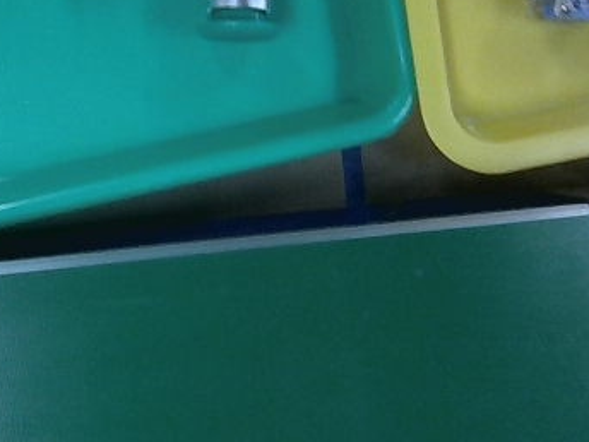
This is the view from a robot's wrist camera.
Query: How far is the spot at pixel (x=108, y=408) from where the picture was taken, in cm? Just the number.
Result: 31.9
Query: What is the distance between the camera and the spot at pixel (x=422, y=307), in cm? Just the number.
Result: 33.9
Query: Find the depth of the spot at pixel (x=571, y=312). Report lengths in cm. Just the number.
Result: 35.3
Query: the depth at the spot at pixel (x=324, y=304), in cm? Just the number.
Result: 33.1
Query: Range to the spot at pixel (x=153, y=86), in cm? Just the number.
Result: 36.8
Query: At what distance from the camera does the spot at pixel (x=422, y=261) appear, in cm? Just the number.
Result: 33.6
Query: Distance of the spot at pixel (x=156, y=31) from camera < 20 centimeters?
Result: nope
